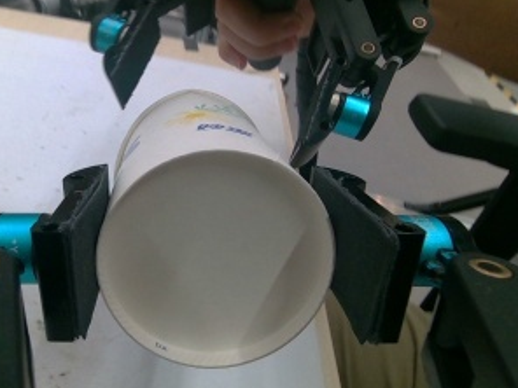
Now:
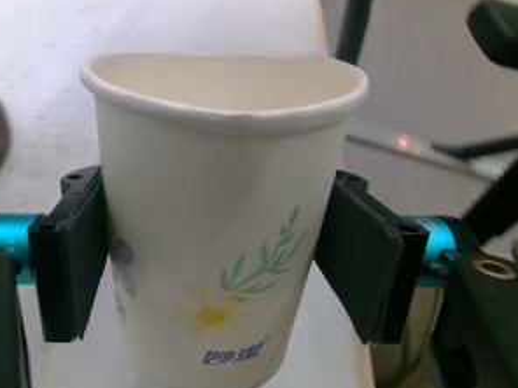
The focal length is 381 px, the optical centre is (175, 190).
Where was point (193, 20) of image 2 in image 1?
hidden
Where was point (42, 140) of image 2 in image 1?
hidden
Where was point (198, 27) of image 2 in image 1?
hidden
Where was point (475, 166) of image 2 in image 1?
hidden
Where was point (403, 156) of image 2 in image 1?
hidden
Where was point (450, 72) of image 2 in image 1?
[411, 135]
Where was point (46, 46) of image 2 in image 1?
[38, 148]
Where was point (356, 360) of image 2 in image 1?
out of view
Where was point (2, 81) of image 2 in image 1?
out of view
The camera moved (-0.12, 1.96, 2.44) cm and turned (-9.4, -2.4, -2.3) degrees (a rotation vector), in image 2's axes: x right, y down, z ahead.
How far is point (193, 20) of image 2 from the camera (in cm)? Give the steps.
Match in image 1: hidden, so can't triangulate
Depth ≈ 34.9 cm
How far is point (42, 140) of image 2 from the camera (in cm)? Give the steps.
Match in image 1: hidden, so can't triangulate
Depth ≈ 23.8 cm
